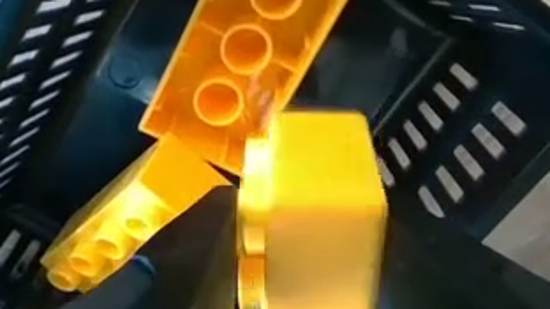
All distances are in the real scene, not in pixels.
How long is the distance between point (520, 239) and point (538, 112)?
0.274 ft

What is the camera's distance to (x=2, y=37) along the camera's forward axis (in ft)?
0.370

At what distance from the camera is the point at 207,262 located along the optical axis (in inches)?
2.96

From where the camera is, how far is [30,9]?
112 millimetres

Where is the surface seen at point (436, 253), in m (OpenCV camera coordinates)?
(0.022, 0.013, 0.080)

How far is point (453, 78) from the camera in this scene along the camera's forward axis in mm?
157

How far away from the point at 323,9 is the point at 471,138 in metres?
0.048

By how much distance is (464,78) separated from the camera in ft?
0.503

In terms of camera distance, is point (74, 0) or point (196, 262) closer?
point (196, 262)

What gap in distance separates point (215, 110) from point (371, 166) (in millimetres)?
61

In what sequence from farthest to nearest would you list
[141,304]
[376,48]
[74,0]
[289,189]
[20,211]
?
1. [20,211]
2. [376,48]
3. [74,0]
4. [289,189]
5. [141,304]

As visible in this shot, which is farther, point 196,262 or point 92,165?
point 92,165

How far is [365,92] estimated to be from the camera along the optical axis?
0.170 m

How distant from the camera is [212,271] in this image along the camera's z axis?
0.074 metres

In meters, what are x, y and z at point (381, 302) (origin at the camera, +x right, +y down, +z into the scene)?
(0.018, 0.024, 0.097)

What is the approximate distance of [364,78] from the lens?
16.8 centimetres

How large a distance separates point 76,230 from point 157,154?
3.5cm

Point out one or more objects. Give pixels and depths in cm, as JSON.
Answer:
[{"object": "black basket", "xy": [43, 59], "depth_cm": 13.4}]
